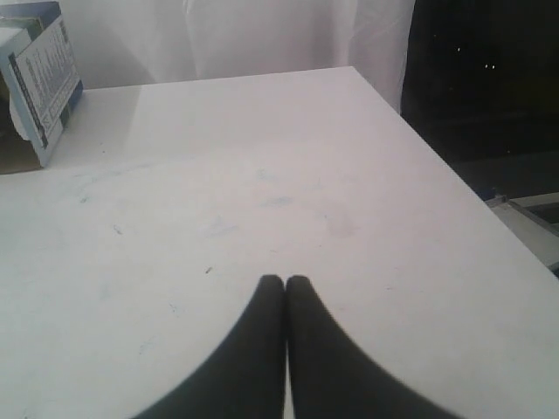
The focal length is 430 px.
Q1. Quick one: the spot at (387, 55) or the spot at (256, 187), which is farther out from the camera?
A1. Farther: the spot at (387, 55)

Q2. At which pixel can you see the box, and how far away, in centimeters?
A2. (39, 78), 49 cm

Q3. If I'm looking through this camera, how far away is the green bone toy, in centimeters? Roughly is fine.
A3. I don't see the green bone toy anywhere in the frame.

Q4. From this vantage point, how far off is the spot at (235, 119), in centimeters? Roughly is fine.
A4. Its depth is about 56 cm.

